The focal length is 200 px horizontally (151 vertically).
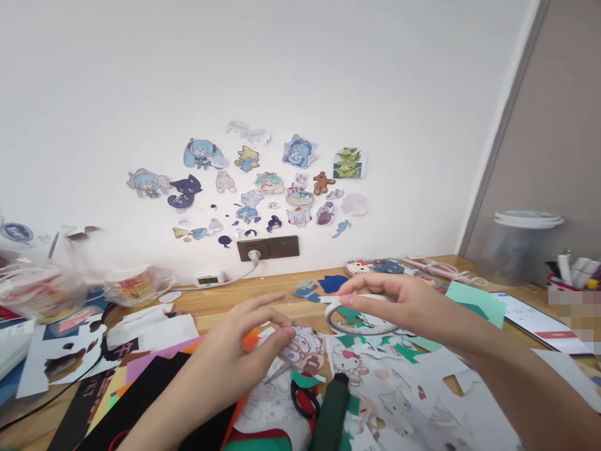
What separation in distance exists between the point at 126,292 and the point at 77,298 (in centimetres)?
10.0

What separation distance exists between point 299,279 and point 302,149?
0.462m

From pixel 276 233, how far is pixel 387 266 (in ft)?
1.051

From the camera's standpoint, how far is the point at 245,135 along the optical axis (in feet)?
1.395

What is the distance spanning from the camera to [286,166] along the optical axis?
1.567ft

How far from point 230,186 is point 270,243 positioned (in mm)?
226

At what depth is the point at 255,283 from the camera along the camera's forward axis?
563 mm

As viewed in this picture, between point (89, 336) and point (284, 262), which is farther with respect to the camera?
point (284, 262)

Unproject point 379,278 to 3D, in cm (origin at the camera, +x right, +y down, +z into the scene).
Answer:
(7.8, 7.1, 21.0)

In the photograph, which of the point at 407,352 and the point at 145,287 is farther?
the point at 145,287

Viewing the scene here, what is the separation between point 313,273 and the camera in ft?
2.014

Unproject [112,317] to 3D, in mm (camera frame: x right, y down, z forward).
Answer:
(-451, 293, 420)

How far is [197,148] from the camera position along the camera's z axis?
1.360ft

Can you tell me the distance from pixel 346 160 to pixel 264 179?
213 millimetres

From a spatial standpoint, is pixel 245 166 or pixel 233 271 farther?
pixel 233 271

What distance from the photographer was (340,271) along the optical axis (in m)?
0.615

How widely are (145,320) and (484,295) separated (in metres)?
0.714

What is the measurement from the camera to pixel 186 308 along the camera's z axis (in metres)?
0.448

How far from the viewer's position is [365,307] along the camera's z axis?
0.187 metres

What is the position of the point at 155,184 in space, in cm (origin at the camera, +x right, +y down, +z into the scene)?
(-33.8, -12.8, 42.1)

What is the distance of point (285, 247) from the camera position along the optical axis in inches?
22.29

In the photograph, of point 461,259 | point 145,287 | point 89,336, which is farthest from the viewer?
point 461,259

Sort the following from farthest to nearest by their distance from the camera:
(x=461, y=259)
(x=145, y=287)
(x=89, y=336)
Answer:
(x=461, y=259) > (x=145, y=287) > (x=89, y=336)
